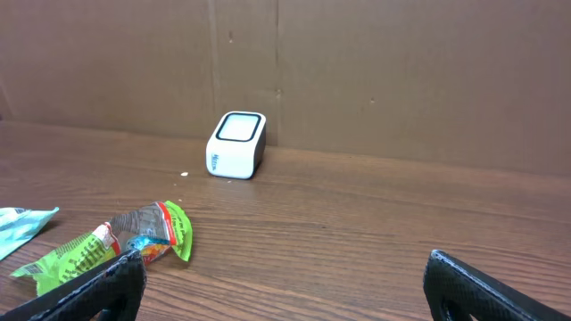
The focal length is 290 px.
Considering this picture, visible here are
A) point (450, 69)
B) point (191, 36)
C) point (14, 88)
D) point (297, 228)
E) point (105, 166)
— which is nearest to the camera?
point (297, 228)

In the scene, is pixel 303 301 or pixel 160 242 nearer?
pixel 303 301

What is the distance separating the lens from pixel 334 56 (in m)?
0.563

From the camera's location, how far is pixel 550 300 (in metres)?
0.300

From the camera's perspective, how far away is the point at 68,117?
77.3cm

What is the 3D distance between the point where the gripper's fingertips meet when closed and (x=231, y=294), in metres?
0.239

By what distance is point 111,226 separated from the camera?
30.5 centimetres

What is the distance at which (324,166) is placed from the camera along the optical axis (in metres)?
0.578

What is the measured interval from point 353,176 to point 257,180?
0.179 meters

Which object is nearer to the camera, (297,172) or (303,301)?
(303,301)

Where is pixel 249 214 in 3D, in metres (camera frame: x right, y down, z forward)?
(-0.050, 0.081, 0.428)

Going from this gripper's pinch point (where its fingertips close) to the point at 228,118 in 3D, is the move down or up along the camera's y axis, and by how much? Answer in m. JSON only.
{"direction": "up", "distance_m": 0.115}

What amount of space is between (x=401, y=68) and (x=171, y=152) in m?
0.501

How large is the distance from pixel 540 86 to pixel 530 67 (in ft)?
0.130

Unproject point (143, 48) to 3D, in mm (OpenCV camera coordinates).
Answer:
(-314, -249, 647)

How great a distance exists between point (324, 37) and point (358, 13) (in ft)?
0.237

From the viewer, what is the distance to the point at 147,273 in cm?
32.6

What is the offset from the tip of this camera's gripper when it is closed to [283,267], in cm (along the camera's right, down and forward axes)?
(0.1, 9.1, 24.1)

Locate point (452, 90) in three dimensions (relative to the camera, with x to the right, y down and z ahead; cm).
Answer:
(31.9, -12.9, 54.0)

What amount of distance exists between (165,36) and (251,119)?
0.916 ft

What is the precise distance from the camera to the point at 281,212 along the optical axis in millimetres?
434

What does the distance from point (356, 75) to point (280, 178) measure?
0.829 feet

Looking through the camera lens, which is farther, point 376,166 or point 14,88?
point 14,88

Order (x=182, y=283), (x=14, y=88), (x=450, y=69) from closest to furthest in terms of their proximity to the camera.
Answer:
(x=182, y=283)
(x=450, y=69)
(x=14, y=88)

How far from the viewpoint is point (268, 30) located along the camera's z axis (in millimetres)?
571

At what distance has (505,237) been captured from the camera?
387 mm

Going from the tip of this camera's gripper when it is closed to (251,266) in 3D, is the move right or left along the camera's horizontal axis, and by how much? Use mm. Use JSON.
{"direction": "left", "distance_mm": 37}
